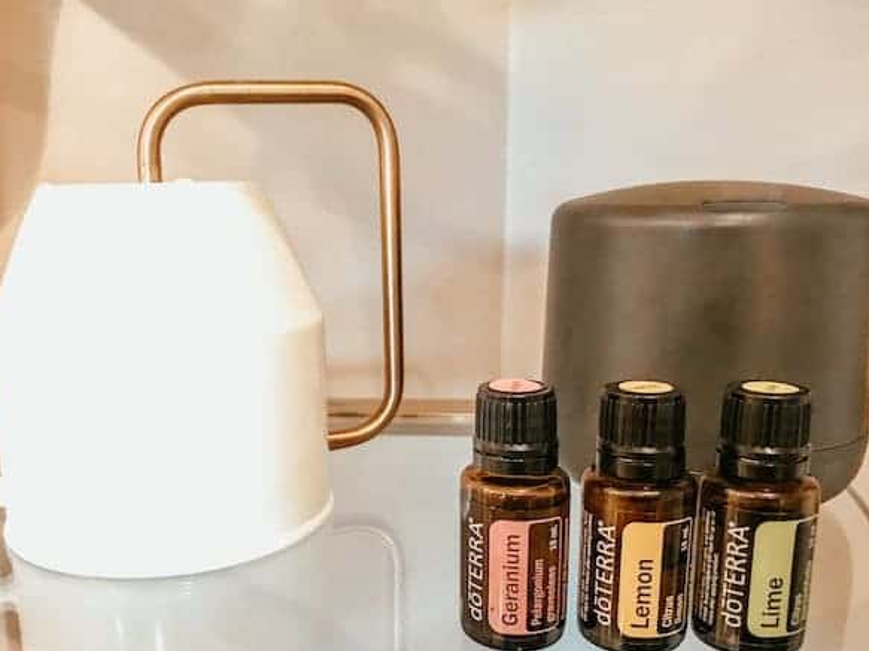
Operator: How much jaw opening does the black bottle cap at x=641, y=431 require?
Robot: 0.9 in
Operator: Do you know how wide the gold handle at x=386, y=197 is?
Robot: 3.3 in
Operator: Find the distance between the gold handle at x=386, y=197 and the camera.
Robot: 19.6 in
Operator: how long is the yellow label at x=771, y=578
Robot: 1.2 in
Operator: Give the depth of the gray diffuser at x=716, y=307 relative to the camera.
Robot: 17.3 in
Operator: How far from the gold handle at x=386, y=197 is the essential oil bottle at x=757, y=523?
Robot: 7.1 in
